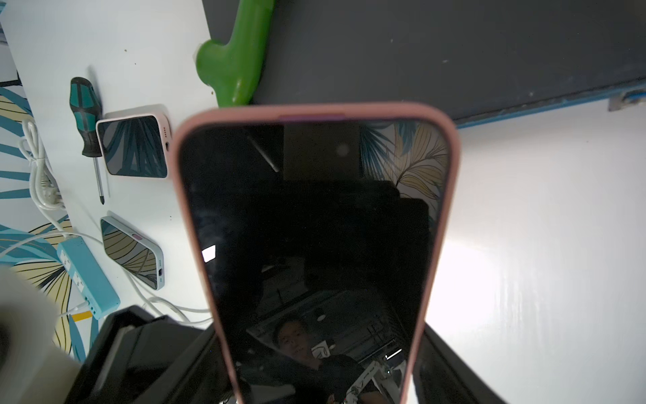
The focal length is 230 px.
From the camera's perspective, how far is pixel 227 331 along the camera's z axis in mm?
83

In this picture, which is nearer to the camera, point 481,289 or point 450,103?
point 450,103

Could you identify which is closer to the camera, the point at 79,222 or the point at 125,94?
the point at 125,94

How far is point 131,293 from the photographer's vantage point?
1.387 feet

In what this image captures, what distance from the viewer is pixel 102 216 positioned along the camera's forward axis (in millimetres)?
406

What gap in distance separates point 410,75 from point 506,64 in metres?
0.040

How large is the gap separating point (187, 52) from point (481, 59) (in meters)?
0.264

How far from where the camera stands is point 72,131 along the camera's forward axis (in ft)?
1.263

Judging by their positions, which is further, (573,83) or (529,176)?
(529,176)

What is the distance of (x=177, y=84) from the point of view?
10.00 inches

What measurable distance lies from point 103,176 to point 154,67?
8.79 inches

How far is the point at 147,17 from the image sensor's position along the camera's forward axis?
0.823 ft

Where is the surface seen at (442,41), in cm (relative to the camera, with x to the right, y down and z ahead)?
(6.0, -7.1, 10.9)

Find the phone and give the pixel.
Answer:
[315, 245]

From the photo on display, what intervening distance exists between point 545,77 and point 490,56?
0.076ft

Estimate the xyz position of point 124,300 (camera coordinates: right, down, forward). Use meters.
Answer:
(-0.378, 0.185, 0.443)

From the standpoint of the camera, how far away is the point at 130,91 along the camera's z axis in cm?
29.3

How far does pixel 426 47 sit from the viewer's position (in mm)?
112
